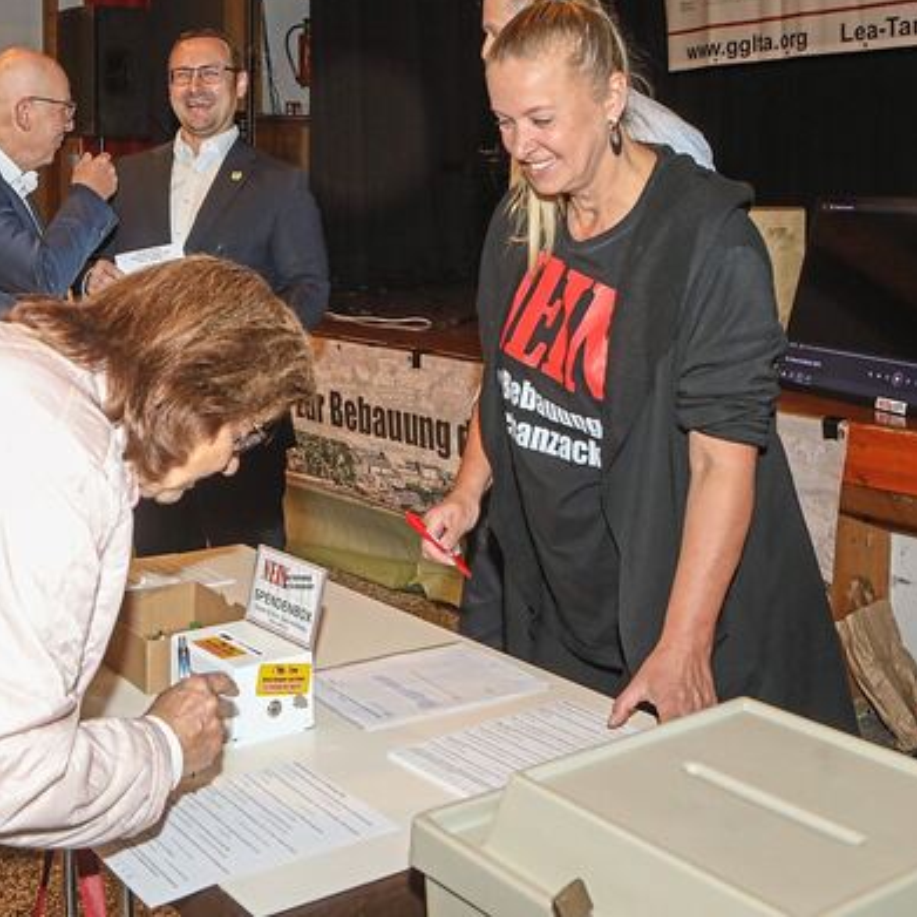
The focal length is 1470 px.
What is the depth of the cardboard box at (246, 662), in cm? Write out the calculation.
Endpoints: (172, 681), (314, 681)
Actual size ≈ 14.7 cm
Size in the image = 314 - 172 = 142 px
Depth = focal length · actual size / size in the image = 1470 · 14.7 / 142 = 152.2 cm
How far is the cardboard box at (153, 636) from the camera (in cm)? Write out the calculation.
Endpoints: (112, 672), (206, 586)
Actual size ≈ 15.1 cm
Size in the image = √((206 - 112)² + (672 - 586)²) = 127 px
Depth = focal length · actual size / size in the image = 1470 · 15.1 / 127 = 174.8 cm
